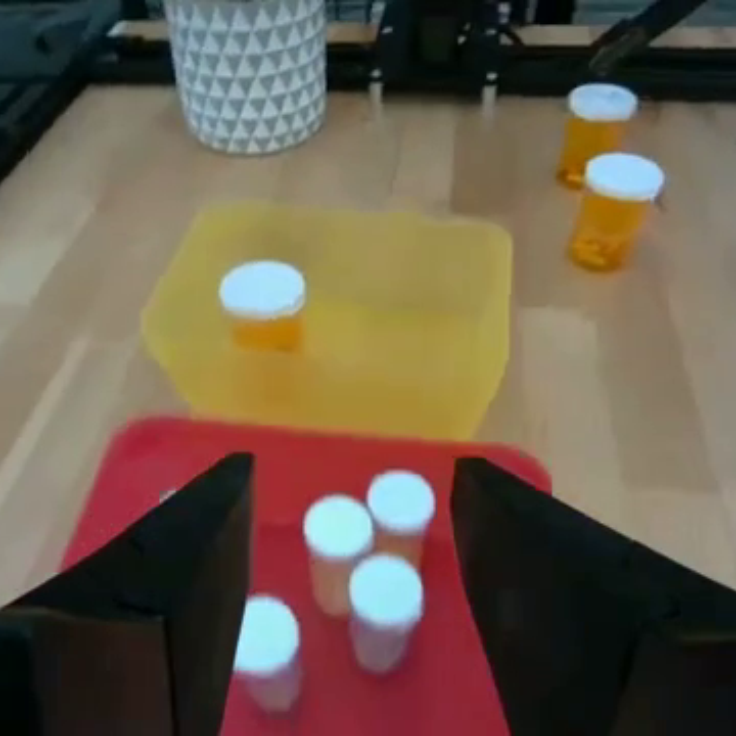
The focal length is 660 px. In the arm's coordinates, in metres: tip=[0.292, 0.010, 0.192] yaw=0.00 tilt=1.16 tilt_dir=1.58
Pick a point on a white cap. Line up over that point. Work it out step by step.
White cap: at (260, 293)
Spot straight below the gripper: below the image
Gap right in the image ≈ -0.033 m
Gap up in the image ≈ 0.215 m
Image right, in the arm's axes = (cos(yaw), sin(yaw)) = (cos(0.00), sin(0.00)) = (1.000, 0.000)
Image up, in the arm's axes = (-sin(yaw), cos(yaw)) = (0.000, 1.000)
Move = gap right · image right + gap up · image up = -0.033 · (1.000, 0.000) + 0.215 · (0.000, 1.000) = (-0.033, 0.215) m
Target = tip + move = (0.292, 0.010) + (-0.033, 0.215) = (0.259, 0.225) m
Length of the move = √((-0.033)² + 0.215²) = 0.218 m
Already lined up (within 0.02 m)? 0.218 ≥ 0.02, so no
